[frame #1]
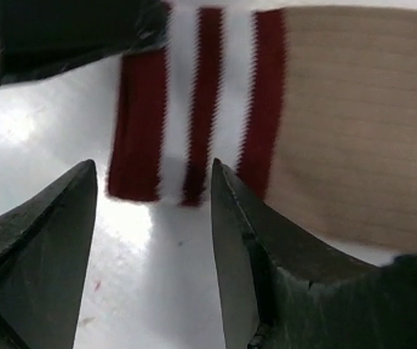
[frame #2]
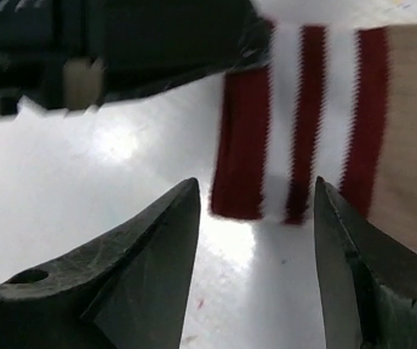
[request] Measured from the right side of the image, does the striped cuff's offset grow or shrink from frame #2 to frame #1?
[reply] Grow
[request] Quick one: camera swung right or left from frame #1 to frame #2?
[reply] Left
